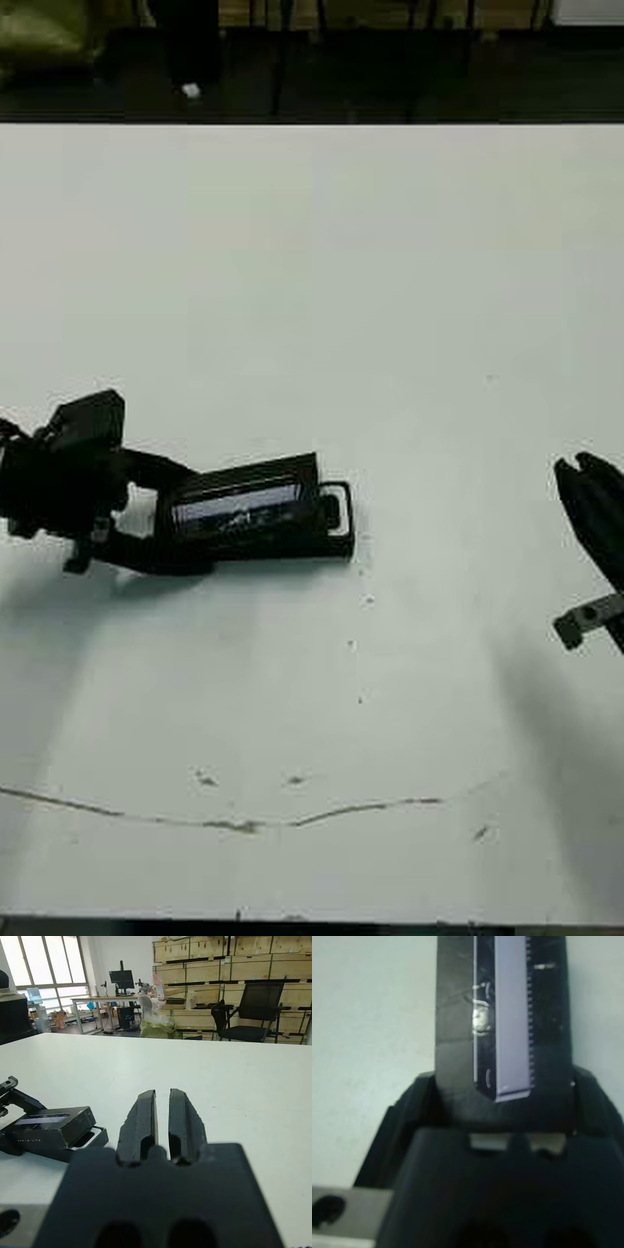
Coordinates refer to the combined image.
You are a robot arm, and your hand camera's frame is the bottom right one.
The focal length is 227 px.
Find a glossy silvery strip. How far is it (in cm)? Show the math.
Location: (512, 998)
Endpoints: (495, 1004), (527, 1003)
Apparent size = sqrt((527 - 495)^2 + (1004 - 1003)^2) = 32 px
Actual size: about 1.3 cm
Depth = focal length * actual size / apparent size = 227 * 1.3 / 32 = 9.2 cm
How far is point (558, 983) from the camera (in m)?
0.094
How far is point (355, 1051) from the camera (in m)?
0.132
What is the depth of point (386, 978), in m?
0.148
